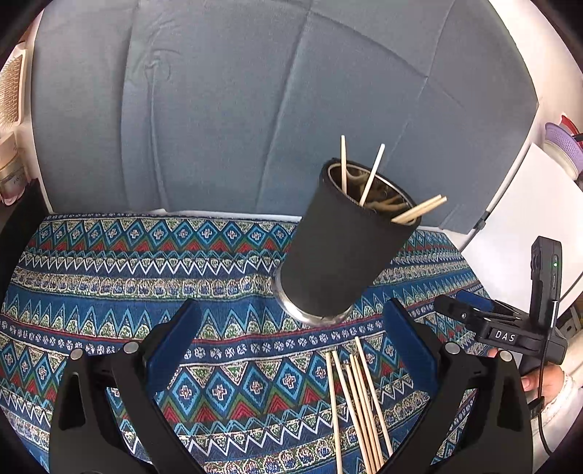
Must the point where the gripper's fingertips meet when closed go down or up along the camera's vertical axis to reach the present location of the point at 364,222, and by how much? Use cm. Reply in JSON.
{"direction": "up", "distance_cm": 4.6}

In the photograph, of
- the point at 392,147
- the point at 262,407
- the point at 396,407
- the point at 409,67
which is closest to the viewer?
the point at 262,407

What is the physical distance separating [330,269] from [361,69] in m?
0.25

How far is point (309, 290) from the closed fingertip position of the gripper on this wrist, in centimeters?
10.9

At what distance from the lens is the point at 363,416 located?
0.18 m

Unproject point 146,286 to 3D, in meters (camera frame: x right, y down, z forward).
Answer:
(-0.172, 0.058, 0.224)

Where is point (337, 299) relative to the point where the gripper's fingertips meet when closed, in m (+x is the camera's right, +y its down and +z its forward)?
(0.052, 0.033, 0.106)

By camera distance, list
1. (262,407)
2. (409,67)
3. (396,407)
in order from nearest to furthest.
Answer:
(262,407), (396,407), (409,67)

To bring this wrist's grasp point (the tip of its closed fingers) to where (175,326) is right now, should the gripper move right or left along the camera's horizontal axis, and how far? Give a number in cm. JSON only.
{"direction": "left", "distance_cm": 4.8}

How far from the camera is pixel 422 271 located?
16.16 inches

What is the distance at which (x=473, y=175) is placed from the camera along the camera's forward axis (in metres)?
0.43

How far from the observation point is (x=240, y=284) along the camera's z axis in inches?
10.65

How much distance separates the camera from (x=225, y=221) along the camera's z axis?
1.091 ft

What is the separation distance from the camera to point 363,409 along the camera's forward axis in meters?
0.19

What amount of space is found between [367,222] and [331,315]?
5.76 inches

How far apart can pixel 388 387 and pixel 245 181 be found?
34.3cm

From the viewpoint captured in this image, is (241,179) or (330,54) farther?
(241,179)

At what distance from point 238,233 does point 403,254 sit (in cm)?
33.6

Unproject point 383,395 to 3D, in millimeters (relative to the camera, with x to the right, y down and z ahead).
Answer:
(113, 193, 206)

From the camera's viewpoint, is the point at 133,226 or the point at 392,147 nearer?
the point at 133,226

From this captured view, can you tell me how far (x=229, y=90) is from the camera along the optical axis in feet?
0.69

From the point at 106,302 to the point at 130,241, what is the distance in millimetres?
99

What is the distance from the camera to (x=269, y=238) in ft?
1.10

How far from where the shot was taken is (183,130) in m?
0.23

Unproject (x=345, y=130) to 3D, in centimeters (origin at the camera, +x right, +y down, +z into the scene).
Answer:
(7.9, -15.1, 28.6)

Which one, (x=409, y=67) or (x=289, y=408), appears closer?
(x=289, y=408)

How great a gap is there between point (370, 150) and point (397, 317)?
29.8 centimetres
